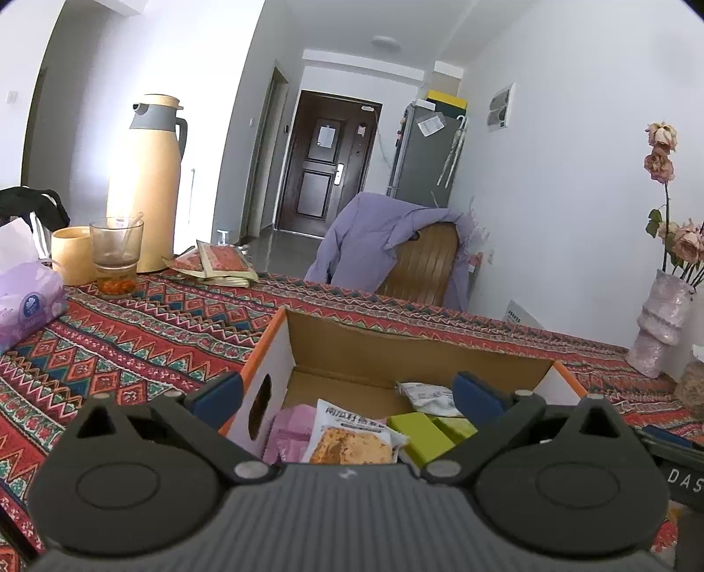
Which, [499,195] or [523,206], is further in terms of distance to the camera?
[499,195]

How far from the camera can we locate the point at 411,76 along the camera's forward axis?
11.814 feet

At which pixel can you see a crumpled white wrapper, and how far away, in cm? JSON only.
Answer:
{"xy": [425, 393], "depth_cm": 30.5}

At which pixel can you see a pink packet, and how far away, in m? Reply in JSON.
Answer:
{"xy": [291, 431], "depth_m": 0.214}

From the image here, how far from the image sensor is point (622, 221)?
0.79 m

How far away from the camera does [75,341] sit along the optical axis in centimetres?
27.0

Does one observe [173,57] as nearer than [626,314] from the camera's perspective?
No

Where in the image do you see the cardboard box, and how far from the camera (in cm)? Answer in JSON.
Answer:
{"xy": [379, 348], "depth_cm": 33.2}

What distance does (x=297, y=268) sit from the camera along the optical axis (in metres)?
3.18

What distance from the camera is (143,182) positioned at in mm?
435

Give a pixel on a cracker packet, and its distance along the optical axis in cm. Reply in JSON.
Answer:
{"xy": [352, 436], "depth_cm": 18.1}

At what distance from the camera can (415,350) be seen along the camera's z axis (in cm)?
33.2

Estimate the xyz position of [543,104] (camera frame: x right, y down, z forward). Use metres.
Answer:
(1.035, -1.007, 1.307)

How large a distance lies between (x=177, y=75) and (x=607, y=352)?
3.23 meters

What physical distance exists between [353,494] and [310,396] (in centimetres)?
26.6

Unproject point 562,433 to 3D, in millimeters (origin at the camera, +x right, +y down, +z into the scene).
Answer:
(53, 35, 63)

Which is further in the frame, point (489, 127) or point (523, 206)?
point (489, 127)

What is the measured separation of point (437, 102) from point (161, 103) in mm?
2954

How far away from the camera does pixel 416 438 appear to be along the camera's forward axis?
238 mm

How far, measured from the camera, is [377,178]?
4.45 m

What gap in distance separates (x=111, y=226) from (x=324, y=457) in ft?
1.38
